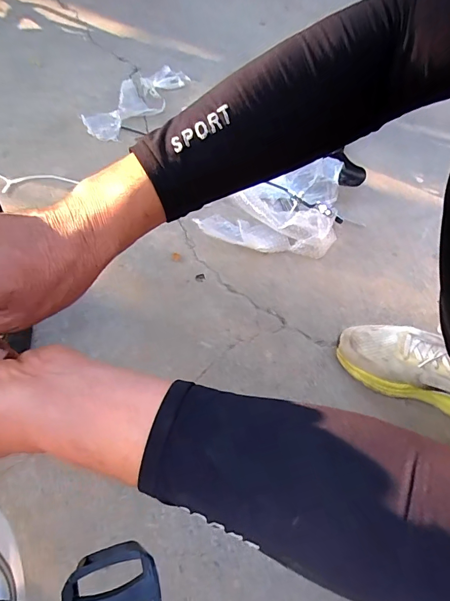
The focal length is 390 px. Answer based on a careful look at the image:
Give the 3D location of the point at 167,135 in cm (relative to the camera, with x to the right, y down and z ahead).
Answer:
(-3.7, -10.7, 25.1)

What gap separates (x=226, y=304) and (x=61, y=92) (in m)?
0.75

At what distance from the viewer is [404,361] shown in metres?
0.54

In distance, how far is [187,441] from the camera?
197 mm

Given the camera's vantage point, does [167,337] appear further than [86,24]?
No

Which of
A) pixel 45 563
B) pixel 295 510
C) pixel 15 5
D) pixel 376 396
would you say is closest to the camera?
pixel 295 510

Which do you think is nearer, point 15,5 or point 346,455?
point 346,455

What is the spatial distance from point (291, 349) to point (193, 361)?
154 millimetres

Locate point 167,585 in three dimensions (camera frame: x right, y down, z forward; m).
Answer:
(-0.063, 0.312, 0.427)

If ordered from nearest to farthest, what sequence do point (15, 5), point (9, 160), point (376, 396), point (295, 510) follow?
point (295, 510) → point (376, 396) → point (9, 160) → point (15, 5)

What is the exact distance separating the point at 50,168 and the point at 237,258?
46.3 centimetres

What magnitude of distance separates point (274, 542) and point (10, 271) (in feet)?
0.66

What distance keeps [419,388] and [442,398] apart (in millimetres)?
32

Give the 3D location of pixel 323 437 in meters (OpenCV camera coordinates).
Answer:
(0.051, 0.071, 0.200)

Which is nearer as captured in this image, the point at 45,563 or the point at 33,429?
the point at 33,429

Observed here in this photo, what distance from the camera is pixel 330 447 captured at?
0.20 meters

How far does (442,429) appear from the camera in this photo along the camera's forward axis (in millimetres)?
563

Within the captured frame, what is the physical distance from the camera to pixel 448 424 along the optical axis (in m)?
0.56

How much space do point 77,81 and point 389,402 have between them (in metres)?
1.04

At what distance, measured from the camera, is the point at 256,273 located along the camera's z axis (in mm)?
683

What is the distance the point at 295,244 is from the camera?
732 millimetres

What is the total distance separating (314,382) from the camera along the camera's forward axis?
59.6 centimetres

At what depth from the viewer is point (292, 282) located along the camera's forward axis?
690 mm
